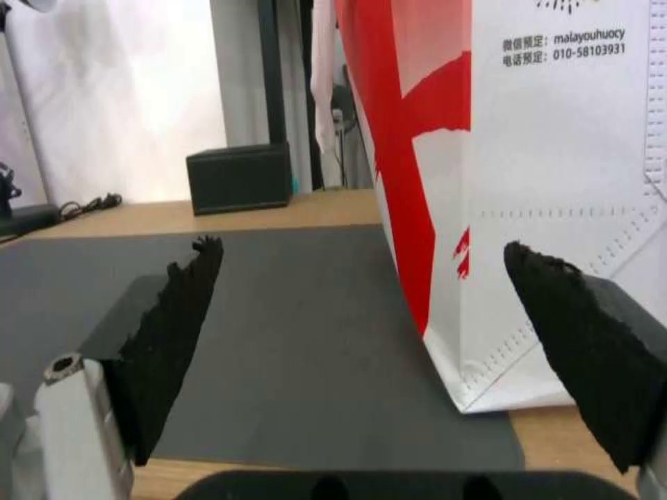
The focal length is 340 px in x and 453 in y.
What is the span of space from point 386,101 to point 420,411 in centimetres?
15.8

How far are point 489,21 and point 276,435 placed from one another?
0.728 feet

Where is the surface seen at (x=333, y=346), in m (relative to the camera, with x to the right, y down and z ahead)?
(0.000, 0.064, 0.298)

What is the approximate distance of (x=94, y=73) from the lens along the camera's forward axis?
0.849 meters

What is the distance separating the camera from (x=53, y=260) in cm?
55.1

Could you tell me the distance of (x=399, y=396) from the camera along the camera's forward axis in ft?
0.792

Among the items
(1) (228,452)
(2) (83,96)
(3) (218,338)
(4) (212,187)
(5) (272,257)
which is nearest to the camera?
(1) (228,452)

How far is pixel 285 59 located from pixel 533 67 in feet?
3.703

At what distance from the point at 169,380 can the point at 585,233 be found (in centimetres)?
20.4

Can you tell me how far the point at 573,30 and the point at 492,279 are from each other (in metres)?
0.103

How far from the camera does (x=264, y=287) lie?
1.329ft

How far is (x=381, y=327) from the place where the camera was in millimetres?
314

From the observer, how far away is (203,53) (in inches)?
31.28

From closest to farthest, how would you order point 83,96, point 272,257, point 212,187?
1. point 272,257
2. point 212,187
3. point 83,96

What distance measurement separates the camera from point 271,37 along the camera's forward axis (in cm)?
87.5

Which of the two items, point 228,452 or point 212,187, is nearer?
point 228,452

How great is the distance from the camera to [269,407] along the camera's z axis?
0.799 feet

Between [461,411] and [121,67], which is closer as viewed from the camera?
[461,411]

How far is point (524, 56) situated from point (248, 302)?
30.6cm

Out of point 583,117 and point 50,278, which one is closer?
point 583,117

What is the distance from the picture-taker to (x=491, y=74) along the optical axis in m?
0.177

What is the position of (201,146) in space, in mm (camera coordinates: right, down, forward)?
(-330, -193, 843)

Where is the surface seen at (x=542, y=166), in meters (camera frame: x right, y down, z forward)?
(0.111, -0.034, 0.179)
